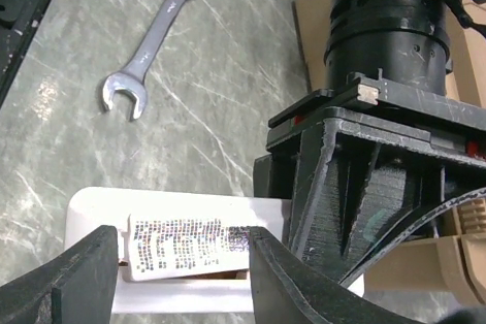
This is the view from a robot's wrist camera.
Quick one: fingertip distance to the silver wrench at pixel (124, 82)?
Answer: The Euclidean distance from the gripper fingertips to the silver wrench at pixel (124, 82) is 12.9 inches.
